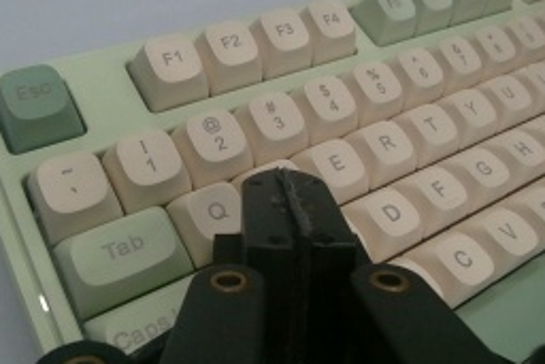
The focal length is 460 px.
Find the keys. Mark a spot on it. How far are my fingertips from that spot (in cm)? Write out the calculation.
Where the fingertips would meet: pixel (273, 228), depth ≈ 11.2 cm
Keys: pixel (377, 160), depth ≈ 12.7 cm
Forward = object depth - fingertip depth = 12.7 - 11.2 = 1.5 cm
Right of the fingertips ≈ 3.0 cm
Down from the fingertips ≈ -1.8 cm
Straight-line distance = sqrt(forward^2 + right^2 + down^2) = sqrt(1.5^2 + 3.0^2 + (-1.8)^2) = 3.8 cm
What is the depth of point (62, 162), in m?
0.105
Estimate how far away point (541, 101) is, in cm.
15.7
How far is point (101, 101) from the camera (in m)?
0.126
